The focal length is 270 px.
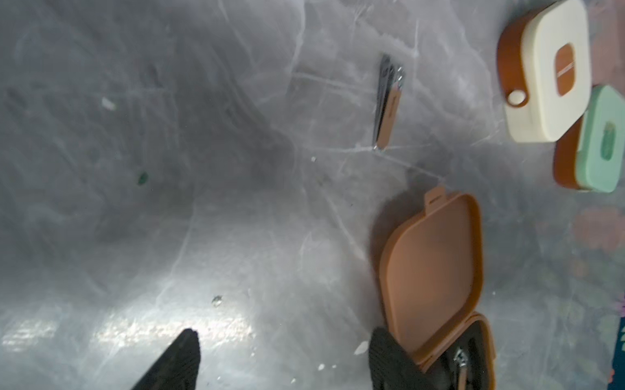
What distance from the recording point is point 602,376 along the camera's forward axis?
0.534 meters

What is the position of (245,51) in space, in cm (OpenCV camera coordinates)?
(-3.6, -7.1, 14.0)

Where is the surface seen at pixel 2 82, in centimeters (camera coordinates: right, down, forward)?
(-11.8, -4.0, 9.2)

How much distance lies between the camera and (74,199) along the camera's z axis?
0.107 m

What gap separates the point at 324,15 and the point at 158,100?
0.108m

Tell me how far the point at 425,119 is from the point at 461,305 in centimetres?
15.3

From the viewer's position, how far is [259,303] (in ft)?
0.521

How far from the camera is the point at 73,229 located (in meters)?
0.108

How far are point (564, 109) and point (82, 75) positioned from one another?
14.78 inches

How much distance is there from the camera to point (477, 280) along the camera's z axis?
25.5cm

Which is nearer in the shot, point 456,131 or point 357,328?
point 357,328

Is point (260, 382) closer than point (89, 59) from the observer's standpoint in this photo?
No

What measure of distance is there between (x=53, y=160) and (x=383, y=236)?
193 mm

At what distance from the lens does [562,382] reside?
431 millimetres

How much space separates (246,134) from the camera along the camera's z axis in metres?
0.144

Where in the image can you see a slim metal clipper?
(387,107)

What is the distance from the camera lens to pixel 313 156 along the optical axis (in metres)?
0.168

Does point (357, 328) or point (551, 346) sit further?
point (551, 346)
